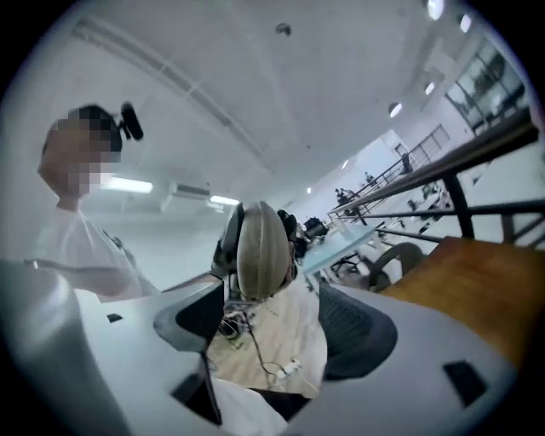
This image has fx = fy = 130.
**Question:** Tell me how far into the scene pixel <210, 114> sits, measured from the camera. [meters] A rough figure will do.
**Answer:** ~1.7 meters

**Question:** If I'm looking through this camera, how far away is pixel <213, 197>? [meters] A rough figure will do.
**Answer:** ~2.9 meters

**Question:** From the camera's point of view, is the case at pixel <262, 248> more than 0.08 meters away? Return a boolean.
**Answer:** True

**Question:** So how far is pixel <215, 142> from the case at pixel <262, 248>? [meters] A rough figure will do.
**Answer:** ~2.9 meters

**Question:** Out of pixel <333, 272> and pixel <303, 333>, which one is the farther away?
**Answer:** Pixel <333, 272>

